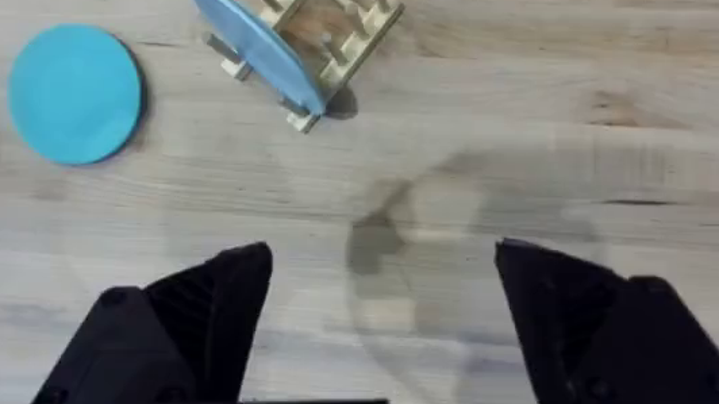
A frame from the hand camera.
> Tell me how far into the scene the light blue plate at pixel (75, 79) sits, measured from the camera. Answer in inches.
Around 16.1 inches.
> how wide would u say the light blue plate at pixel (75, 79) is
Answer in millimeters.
Around 115 millimeters.
